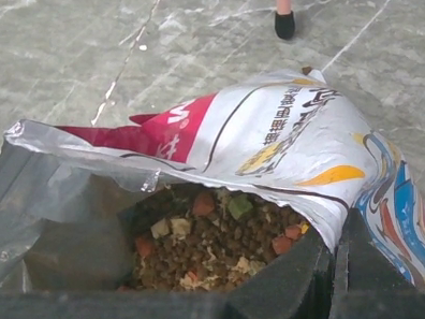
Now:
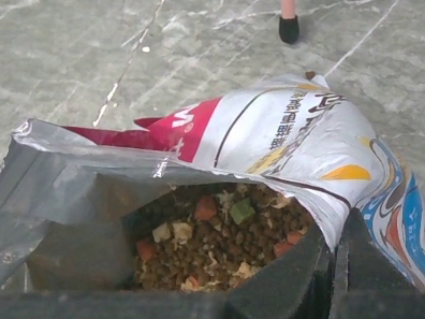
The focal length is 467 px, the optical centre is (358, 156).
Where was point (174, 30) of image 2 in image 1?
[170, 28]
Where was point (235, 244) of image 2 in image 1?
[234, 239]
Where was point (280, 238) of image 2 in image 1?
[278, 233]
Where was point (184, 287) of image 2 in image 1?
[183, 282]
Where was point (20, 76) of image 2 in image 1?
[19, 76]
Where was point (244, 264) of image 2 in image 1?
[242, 259]
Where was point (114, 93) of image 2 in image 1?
[112, 92]
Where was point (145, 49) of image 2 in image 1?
[142, 48]
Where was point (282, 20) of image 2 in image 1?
[278, 16]
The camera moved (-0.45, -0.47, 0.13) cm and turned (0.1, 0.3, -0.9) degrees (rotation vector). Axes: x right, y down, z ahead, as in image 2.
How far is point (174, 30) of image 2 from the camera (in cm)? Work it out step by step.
Match in image 1: (170, 28)
Lens distortion: small
Without the rotation = (170, 28) rotated by (-0.1, -0.3, 0.9) degrees = (169, 26)
Parallax in x = 169 - 174 = -5 px, too small to triangulate
Estimated depth ≈ 45.5 cm
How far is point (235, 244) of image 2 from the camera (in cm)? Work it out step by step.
Match in image 1: (234, 239)
Lens distortion: small
Without the rotation = (234, 239) rotated by (-0.1, -0.3, 0.9) degrees = (230, 238)
Parallax in y = 238 - 244 = -6 px, too small to triangulate
Estimated depth ≈ 32.0 cm
